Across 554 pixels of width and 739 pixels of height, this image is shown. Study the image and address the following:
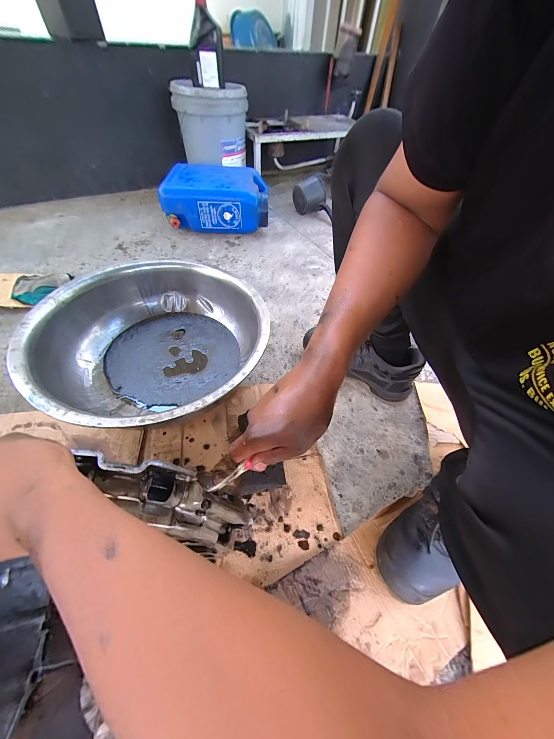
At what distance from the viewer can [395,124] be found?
365 mm

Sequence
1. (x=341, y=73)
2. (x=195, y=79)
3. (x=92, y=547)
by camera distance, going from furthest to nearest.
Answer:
(x=341, y=73) → (x=195, y=79) → (x=92, y=547)

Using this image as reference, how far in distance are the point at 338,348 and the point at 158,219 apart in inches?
49.74

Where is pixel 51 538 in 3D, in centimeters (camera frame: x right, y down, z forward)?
(-12.6, 9.5, 14.4)

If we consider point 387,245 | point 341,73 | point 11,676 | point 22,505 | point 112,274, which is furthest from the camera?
point 341,73

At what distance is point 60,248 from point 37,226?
0.727ft

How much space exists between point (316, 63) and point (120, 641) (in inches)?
83.84

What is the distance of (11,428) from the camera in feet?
1.807

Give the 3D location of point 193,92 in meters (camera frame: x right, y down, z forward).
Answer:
(-0.333, -1.109, 1.029)

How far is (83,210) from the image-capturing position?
1.203 m

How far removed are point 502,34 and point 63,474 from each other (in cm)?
39.3

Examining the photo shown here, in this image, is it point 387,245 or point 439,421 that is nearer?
point 387,245

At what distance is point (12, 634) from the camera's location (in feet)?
1.181

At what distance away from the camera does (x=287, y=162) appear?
142.7 cm

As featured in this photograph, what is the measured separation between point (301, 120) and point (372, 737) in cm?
192.9

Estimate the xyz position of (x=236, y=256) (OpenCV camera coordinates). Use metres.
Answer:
(-0.162, -0.452, 1.026)

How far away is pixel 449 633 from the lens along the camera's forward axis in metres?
0.397

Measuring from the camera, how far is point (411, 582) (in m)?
0.388

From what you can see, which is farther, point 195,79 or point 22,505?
point 195,79

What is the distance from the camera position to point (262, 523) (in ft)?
1.544

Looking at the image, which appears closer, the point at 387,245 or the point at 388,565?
the point at 387,245

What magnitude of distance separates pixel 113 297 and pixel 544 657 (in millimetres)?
865

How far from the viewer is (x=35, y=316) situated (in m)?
0.546
